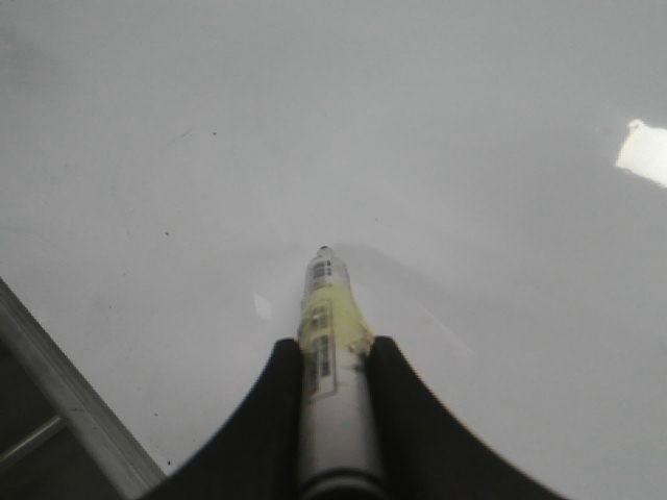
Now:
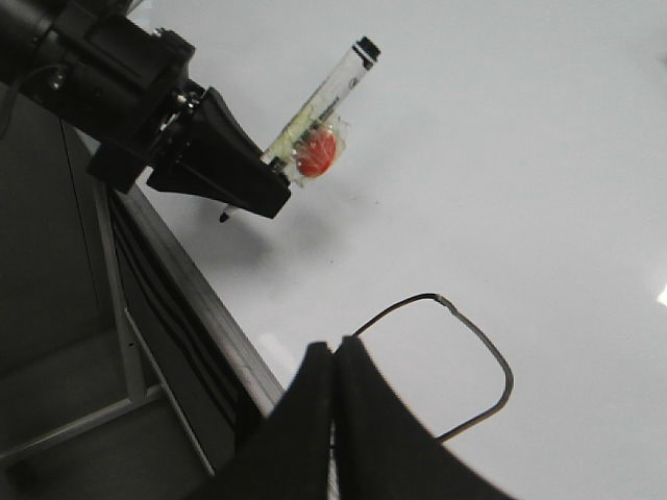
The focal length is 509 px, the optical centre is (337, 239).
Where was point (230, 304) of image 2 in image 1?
[42, 319]
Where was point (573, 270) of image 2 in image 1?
[491, 170]
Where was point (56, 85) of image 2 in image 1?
moved
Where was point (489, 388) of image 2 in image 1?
hidden
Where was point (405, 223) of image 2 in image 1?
[252, 151]
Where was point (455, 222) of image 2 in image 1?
[319, 134]
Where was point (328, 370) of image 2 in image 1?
on the gripper
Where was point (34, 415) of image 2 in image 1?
out of view
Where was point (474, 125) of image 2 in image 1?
out of view
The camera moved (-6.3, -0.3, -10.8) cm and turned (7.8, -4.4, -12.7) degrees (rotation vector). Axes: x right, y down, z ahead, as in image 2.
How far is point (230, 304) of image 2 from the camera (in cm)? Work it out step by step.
Match in image 1: (42, 319)
Lens distortion: small
Corrected for the turn = (42, 319) rotated by (-7.8, 4.4, 12.7) degrees = (69, 324)
Parallax in x = 69 - 230 = -161 px
Pixels from centre = 69 - 337 = -268 px
Depth = (focal length × move right - pixels from centre × move ahead) / parallax = (509 × (-6.3) - (-268) × (-10.8)) / (-161) = (-3206.7 - 2894.4) / (-161) = -6101.1 / (-161) = 37.9 cm
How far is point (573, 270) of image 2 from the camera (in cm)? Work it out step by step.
Match in image 1: (491, 170)
Lens distortion: small
Corrected for the turn = (491, 170) rotated by (-7.8, 4.4, 12.7) degrees = (538, 279)
Parallax in x = 538 - 573 = -35 px
Pixels from centre = 538 - 337 = 201 px
Depth = (focal length × move right - pixels from centre × move ahead) / parallax = (509 × (-6.3) - 201 × (-10.8)) / (-35) = (-3206.7 - (-2170.8)) / (-35) = -1035.9 / (-35) = 29.6 cm
